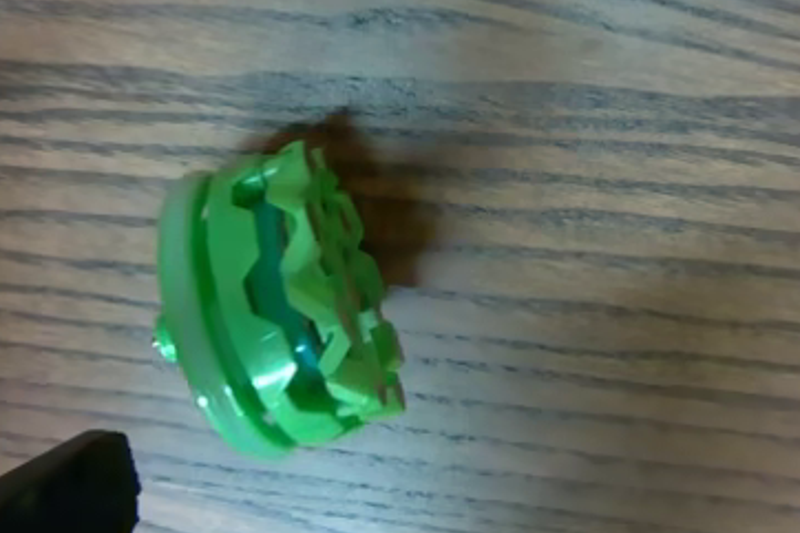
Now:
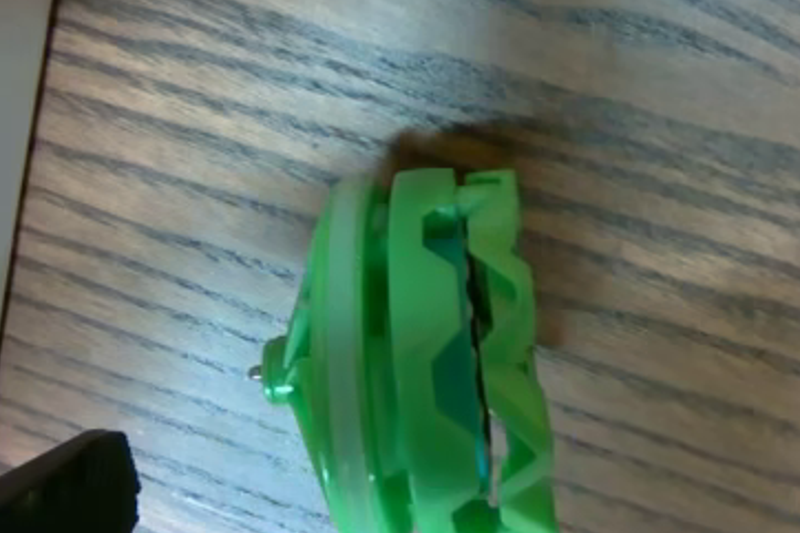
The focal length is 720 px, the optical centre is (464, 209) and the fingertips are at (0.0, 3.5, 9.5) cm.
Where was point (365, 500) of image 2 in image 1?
[233, 410]
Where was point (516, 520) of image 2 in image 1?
[342, 392]
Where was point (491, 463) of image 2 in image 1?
[309, 350]
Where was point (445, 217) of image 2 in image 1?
[252, 186]
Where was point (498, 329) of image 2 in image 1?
[290, 249]
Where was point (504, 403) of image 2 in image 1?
[303, 298]
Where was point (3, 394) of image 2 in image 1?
out of view
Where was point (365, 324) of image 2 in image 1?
[196, 269]
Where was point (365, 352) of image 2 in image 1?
[201, 296]
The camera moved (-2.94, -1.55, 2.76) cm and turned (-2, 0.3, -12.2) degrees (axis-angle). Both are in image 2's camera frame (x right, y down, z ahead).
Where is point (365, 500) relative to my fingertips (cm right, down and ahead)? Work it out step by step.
In image 1: (233, 410)
Lens distortion: small
With the camera's turn undone = (233, 410) rotated by (2, -0.3, 12.2) degrees = (196, 330)
Shift in y = 330 - 500 = -170 px
Pixels from centre = 330 - 209 = 121 px
Depth = (focal length × move down - pixels from centre × move ahead) / shift = (720 × (-1.55) - 121 × 2.76) / (-170) = (-1116 - 333.96) / (-170) = -1449.96 / (-170) = 8.5 cm
Right of the camera = (x - centre x) × depth / focal length = (365 - 464) × 8.5 / 720 = -1.2 cm
Down from the camera = (y - centre y) × depth / focal length = (500 - 209) × 8.5 / 720 = 3.4 cm
From the fingertips = (right, down, depth) - fingertips = (-1.2, 3.4, 8.5) - (0.0, 3.5, 9.5) = (-1.2, -0.1, -1.0) cm
Between the fingers? yes
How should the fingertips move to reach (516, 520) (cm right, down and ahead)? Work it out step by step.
In image 1: (342, 392)
Lens distortion: small
With the camera's turn undone = (342, 392) rotated by (2, -0.3, 12.2) degrees = (306, 336)
Shift in x = 306 - 516 = -210 px
Pixels from centre = 306 - 464 = -158 px
Depth = (focal length × move right - pixels from centre × move ahead) / shift = (720 × (-2.94) - (-158) × 2.76) / (-210) = (-2116.8 - (-436.08)) / (-210) = -1680.72 / (-210) = 8.0 cm
Right of the camera = (x - centre x) × depth / focal length = (516 - 464) × 8.0 / 720 = 0.6 cm
Down from the camera = (y - centre y) × depth / focal length = (520 - 209) × 8.0 / 720 = 3.5 cm
From the fingertips = (right, down, depth) - fingertips = (0.6, 3.5, 8.0) - (0.0, 3.5, 9.5) = (0.6, 0.0, -1.5) cm
Between the fingers? yes
